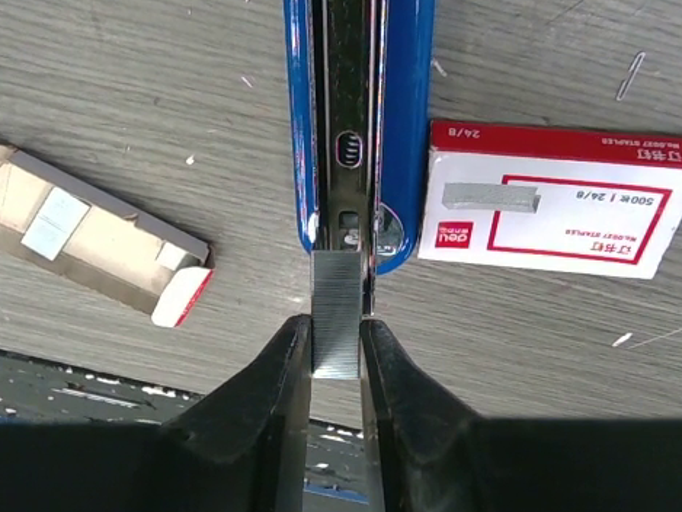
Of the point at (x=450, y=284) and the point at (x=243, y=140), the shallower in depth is the point at (x=243, y=140).
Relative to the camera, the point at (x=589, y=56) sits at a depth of 136 mm.
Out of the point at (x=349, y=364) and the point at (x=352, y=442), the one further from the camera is the point at (x=352, y=442).
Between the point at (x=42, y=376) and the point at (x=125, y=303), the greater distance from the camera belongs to the point at (x=42, y=376).
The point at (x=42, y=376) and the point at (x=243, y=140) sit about 174 mm from each other.
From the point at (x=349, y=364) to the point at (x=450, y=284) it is 65 mm.
